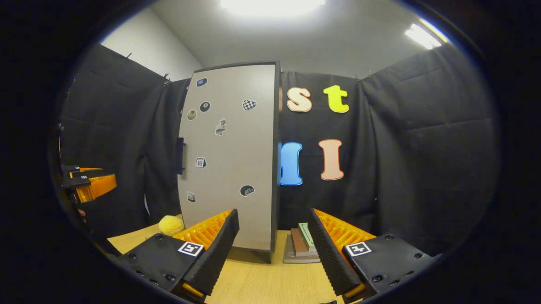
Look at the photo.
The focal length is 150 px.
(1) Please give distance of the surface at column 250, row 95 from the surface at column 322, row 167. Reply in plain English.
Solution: I get 703 millimetres.
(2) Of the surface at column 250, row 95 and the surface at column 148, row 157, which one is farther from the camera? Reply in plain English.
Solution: It would be the surface at column 148, row 157.
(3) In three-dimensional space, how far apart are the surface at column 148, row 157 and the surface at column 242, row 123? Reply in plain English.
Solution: Straight line: 914 millimetres.
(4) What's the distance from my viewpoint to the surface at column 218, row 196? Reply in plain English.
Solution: Maybe 454 millimetres.
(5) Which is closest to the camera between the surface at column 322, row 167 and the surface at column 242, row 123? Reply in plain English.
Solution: The surface at column 242, row 123, by the look of it.
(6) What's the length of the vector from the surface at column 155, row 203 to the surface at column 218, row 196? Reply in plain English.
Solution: Looks like 785 millimetres.
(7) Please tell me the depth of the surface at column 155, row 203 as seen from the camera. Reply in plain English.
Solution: Its depth is about 764 millimetres.
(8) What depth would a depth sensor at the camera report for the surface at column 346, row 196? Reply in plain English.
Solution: 878 millimetres.
